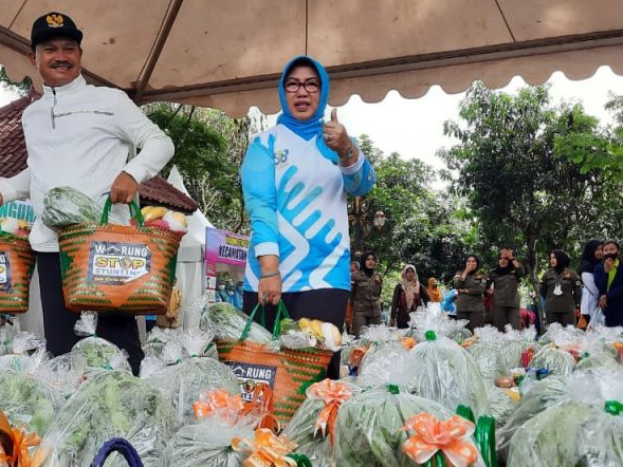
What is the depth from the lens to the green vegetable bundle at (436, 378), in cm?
225.0
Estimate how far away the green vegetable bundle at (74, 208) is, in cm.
280.7
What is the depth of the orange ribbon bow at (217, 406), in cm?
182.4
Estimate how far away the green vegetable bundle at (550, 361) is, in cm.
318.4
